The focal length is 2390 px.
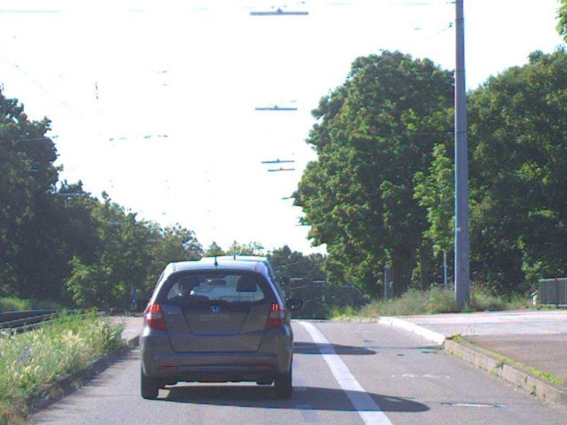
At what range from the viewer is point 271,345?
82.2ft

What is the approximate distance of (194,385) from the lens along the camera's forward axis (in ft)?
84.6

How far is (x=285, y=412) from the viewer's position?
23.8m

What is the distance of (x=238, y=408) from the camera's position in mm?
24770
